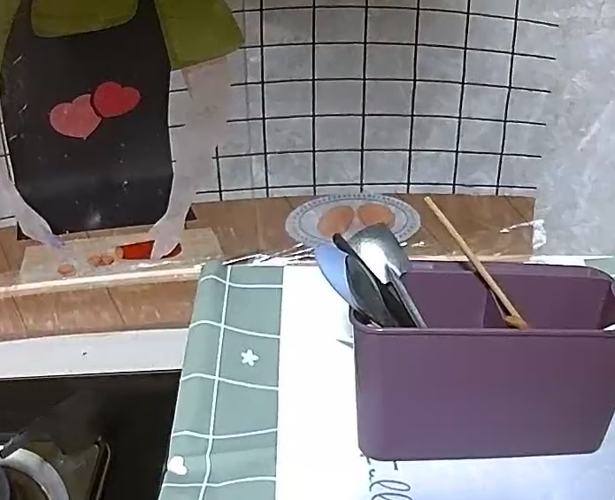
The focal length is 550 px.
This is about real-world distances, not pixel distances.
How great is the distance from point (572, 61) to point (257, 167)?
0.937 ft

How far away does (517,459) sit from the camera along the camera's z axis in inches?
13.08

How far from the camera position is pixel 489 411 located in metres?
0.317

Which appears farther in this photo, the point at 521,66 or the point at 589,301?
the point at 521,66

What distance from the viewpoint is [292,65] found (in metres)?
0.423

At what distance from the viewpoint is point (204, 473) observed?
0.337 metres

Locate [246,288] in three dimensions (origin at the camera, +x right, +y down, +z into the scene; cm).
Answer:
(-5.3, 3.3, 47.1)

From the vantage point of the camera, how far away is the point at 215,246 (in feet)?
1.609

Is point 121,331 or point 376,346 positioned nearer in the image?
point 376,346

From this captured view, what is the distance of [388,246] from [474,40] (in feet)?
0.627

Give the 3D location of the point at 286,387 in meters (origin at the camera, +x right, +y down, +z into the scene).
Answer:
(-0.017, 0.105, 0.412)

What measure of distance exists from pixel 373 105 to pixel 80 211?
0.902ft

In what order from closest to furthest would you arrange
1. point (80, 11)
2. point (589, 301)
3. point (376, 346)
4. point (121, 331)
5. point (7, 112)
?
1. point (376, 346)
2. point (589, 301)
3. point (80, 11)
4. point (7, 112)
5. point (121, 331)

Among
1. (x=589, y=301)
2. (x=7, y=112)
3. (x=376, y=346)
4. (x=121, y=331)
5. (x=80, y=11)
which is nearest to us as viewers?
(x=376, y=346)

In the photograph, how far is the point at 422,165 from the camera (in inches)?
18.09

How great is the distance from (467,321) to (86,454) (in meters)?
0.288

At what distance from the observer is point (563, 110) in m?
0.432

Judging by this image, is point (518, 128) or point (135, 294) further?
point (135, 294)

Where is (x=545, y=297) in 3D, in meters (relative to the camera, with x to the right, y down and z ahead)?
(0.169, 0.030, 0.361)

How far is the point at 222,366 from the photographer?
412 millimetres

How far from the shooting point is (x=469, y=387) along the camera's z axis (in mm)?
310

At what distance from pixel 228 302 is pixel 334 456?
0.545ft

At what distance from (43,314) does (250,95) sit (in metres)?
0.292
